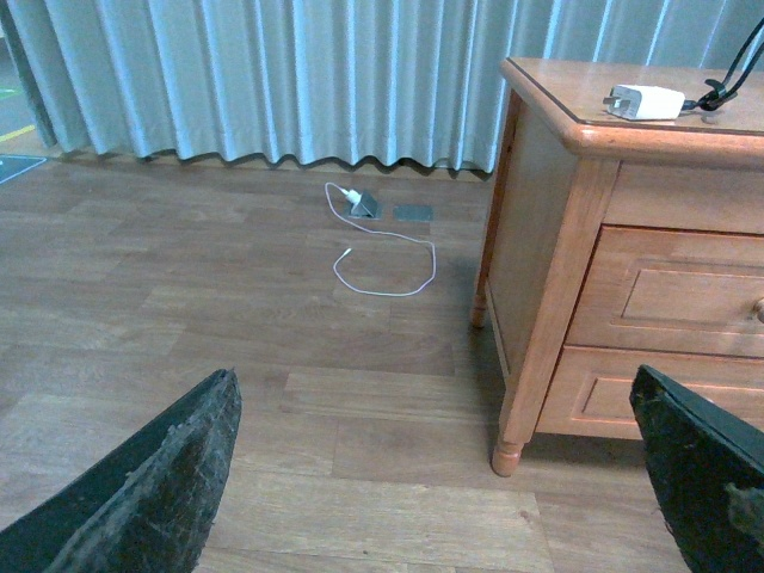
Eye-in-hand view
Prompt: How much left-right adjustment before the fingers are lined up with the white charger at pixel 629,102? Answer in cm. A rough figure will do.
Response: right 20

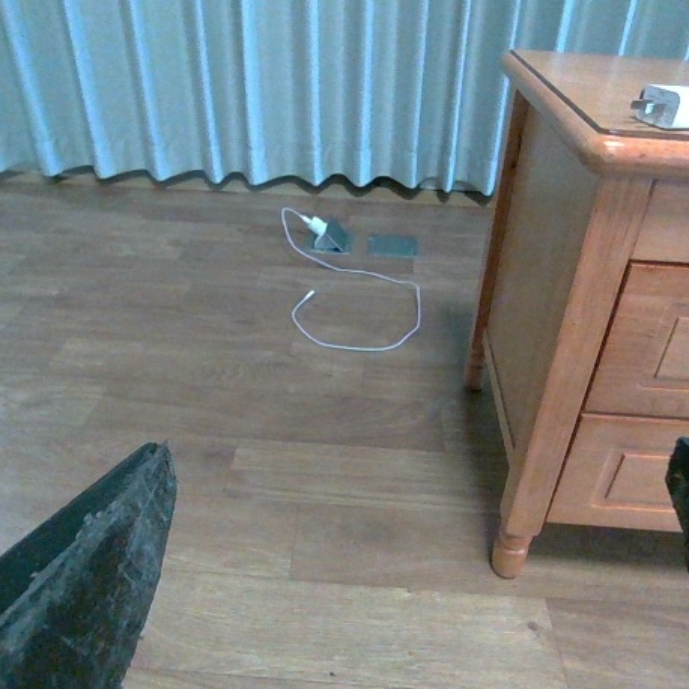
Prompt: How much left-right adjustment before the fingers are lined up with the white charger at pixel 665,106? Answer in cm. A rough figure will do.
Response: right 20

